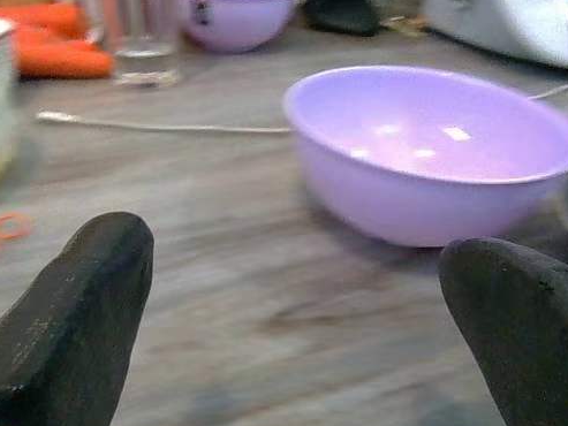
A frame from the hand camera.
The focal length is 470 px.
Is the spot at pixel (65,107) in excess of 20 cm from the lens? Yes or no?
yes
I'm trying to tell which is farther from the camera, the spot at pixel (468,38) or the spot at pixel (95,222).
Given the spot at pixel (468,38) and the spot at pixel (95,222), the farther one from the lens is the spot at pixel (468,38).
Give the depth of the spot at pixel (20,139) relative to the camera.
Looking through the camera, the spot at pixel (20,139) is about 28.9 cm away.
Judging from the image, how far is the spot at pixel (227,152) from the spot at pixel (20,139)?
The estimated distance from the spot at pixel (20,139) to the spot at pixel (227,152) is 13.0 cm.
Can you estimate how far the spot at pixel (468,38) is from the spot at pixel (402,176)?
The actual distance between the spot at pixel (402,176) and the spot at pixel (468,38) is close to 45.9 cm.
